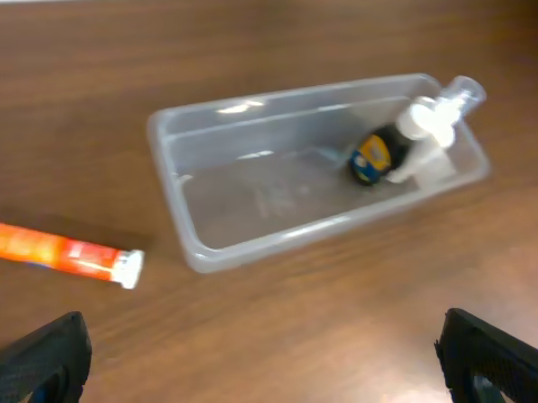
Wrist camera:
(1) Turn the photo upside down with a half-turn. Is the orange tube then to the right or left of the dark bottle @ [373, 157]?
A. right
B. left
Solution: A.
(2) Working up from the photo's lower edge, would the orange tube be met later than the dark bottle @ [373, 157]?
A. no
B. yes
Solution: A.
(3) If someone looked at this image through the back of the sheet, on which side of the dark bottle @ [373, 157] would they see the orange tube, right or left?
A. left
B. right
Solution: B.
